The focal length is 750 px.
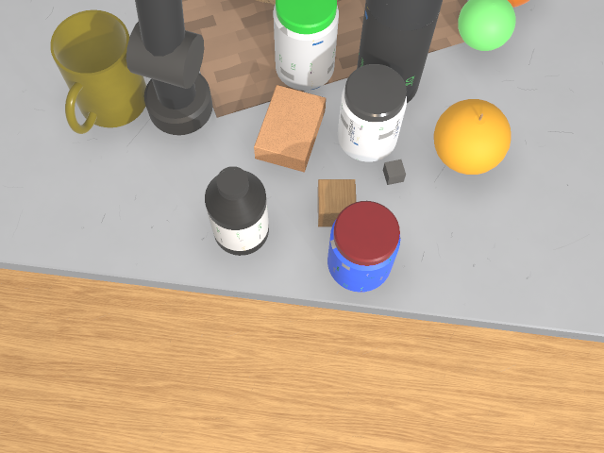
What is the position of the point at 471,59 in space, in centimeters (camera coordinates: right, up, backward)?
(20.6, 20.3, -91.5)

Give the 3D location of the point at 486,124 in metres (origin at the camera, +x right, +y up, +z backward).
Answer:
(0.195, 0.108, -0.795)

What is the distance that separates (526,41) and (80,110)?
21.43 inches

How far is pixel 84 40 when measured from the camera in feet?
2.76

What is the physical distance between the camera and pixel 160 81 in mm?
793

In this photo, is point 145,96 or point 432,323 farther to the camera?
point 432,323

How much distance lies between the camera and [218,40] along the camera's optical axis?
3.019 feet

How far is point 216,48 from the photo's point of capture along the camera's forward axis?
916mm

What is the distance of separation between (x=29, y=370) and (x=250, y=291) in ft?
3.12

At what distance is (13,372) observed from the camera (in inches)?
61.74

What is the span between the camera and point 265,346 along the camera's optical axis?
1593 mm

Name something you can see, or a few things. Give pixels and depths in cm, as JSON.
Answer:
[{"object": "jar", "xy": [371, 112], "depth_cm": 76.7}, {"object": "block", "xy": [394, 172], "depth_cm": 83.7}, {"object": "box", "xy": [290, 128], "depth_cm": 84.1}, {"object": "bottle", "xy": [238, 210], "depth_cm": 72.9}]

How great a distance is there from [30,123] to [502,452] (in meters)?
1.12

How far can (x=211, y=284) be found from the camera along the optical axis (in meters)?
0.81

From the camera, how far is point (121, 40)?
840mm

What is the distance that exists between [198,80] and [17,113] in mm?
220

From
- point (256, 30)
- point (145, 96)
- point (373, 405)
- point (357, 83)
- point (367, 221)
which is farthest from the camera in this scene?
point (373, 405)

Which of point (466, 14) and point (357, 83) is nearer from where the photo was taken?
point (357, 83)
